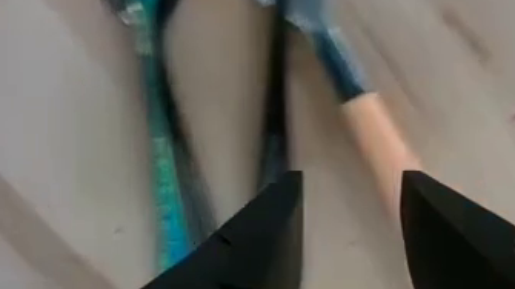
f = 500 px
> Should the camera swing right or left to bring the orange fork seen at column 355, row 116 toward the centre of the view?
Right
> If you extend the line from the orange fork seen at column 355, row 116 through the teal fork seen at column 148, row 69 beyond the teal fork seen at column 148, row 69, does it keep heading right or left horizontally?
Left
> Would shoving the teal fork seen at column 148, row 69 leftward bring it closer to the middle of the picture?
No
